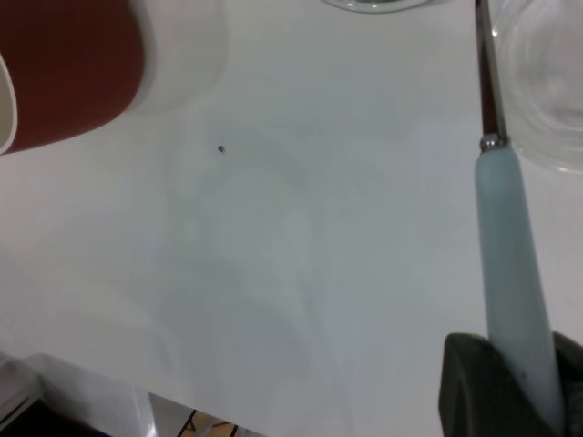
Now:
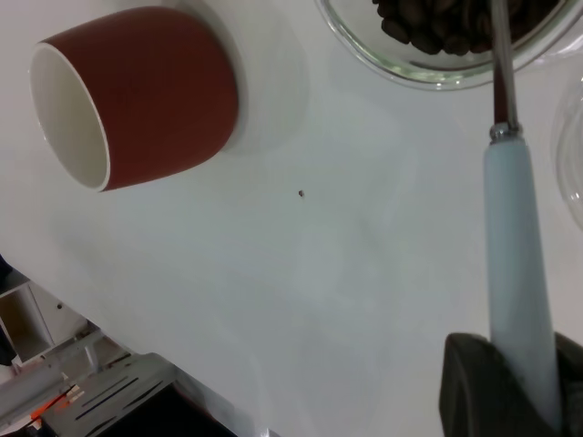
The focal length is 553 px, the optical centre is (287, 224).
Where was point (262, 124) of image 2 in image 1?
[175, 77]
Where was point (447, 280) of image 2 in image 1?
[377, 217]
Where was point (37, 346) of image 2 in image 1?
out of view
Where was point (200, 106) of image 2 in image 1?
[110, 57]
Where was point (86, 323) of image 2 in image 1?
out of view
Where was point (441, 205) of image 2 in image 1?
[371, 143]
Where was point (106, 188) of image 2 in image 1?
[7, 151]
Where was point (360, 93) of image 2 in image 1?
[286, 36]
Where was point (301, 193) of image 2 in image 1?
[220, 148]
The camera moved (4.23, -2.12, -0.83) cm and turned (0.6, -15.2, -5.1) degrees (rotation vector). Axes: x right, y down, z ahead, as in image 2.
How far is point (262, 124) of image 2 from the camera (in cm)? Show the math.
Match in image 1: (175, 77)
Lens distortion: small
With the camera's turn undone = (175, 77) rotated by (-0.6, 15.2, 5.1) degrees = (336, 83)
Shift in x = 336 − 262 = 74 px
Pixels from centre = 336 − 287 = 49 px
Depth = (focal length × move right − pixels from centre × move ahead) / shift = (553 × 4.23 − 49 × (-0.83)) / 74 = (2339.19 − (-40.67)) / 74 = 2379.86 / 74 = 32.2 cm
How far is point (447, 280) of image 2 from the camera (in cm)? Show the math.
Match in image 1: (377, 217)
Lens distortion: small
With the camera's turn undone = (377, 217) rotated by (-0.6, 15.2, 5.1) degrees = (538, 238)
Shift in x = 538 − 447 = 91 px
Pixels from centre = 538 − 287 = 251 px
Depth = (focal length × move right − pixels from centre × move ahead) / shift = (553 × 4.23 − 251 × (-0.83)) / 91 = (2339.19 − (-208.33)) / 91 = 2547.52 / 91 = 28.0 cm
